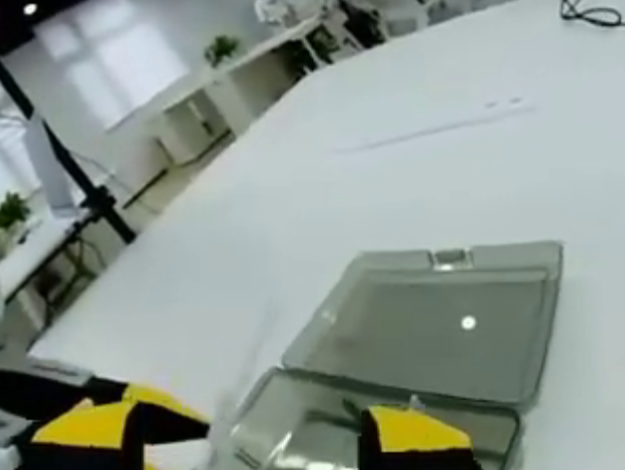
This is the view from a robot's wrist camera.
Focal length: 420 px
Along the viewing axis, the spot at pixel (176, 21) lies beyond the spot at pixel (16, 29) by 1.3 m.
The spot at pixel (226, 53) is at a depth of 4.3 m.
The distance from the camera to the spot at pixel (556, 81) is 0.4 m.
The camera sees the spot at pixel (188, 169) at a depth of 4.6 m.
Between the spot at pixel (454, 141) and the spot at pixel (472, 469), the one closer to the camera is the spot at pixel (472, 469).
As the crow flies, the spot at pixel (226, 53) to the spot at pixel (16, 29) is 2.7 m.
